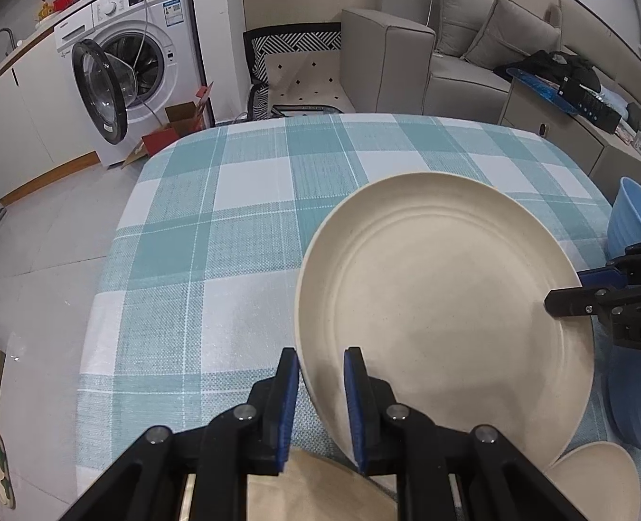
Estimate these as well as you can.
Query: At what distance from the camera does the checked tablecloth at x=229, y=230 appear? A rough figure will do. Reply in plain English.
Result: The picture puts the checked tablecloth at x=229, y=230 at a depth of 23cm.
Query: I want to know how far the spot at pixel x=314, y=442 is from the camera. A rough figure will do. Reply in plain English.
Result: The picture puts the spot at pixel x=314, y=442 at a depth of 14cm.
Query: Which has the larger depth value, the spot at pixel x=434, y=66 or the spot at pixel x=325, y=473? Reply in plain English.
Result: Comparing the spot at pixel x=325, y=473 and the spot at pixel x=434, y=66, the more distant object is the spot at pixel x=434, y=66.
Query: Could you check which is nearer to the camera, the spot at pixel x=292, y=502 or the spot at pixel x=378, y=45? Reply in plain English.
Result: From the camera's viewpoint, the closer of the spot at pixel x=292, y=502 and the spot at pixel x=378, y=45 is the spot at pixel x=292, y=502.
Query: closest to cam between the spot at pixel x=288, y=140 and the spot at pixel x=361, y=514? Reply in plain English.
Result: From the camera's viewpoint, the closer of the spot at pixel x=288, y=140 and the spot at pixel x=361, y=514 is the spot at pixel x=361, y=514.
